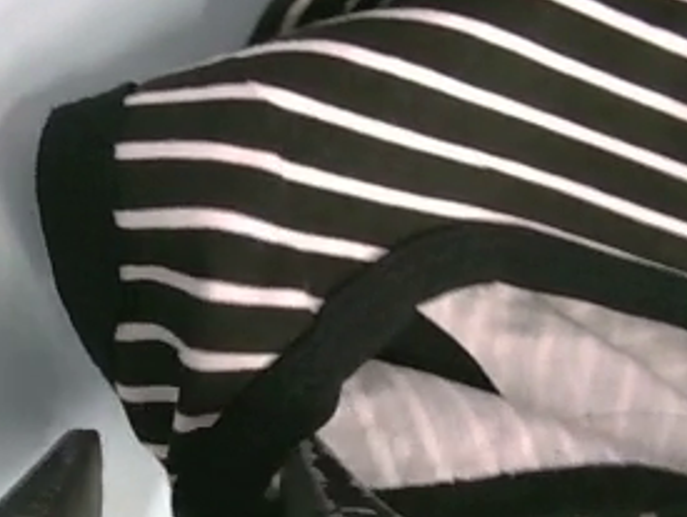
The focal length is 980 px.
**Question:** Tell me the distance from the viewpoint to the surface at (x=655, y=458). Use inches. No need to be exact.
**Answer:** 8 in

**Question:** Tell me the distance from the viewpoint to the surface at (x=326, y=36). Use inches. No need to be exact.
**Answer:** 6 in

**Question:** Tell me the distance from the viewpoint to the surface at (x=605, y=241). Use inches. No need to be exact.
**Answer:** 7 in

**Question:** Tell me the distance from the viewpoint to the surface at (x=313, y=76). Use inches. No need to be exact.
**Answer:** 6 in

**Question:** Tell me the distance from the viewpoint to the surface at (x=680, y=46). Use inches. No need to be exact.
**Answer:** 7 in

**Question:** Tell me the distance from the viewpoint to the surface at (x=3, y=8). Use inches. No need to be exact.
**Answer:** 5 in

